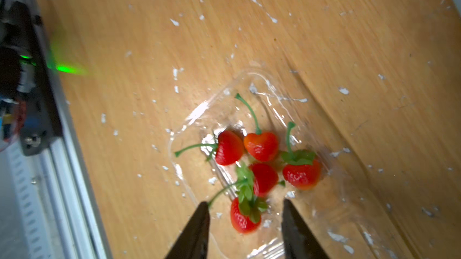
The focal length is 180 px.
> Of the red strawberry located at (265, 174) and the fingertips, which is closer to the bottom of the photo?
The fingertips are nearer the bottom of the photo than the red strawberry located at (265, 174).
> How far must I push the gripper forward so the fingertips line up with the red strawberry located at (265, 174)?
Estimated 4.5 centimetres.
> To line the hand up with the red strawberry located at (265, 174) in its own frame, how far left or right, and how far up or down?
Move 2.1 centimetres to the right and 2.1 centimetres down.
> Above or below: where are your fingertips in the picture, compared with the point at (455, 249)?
In the picture, the fingertips are above the point at (455, 249).
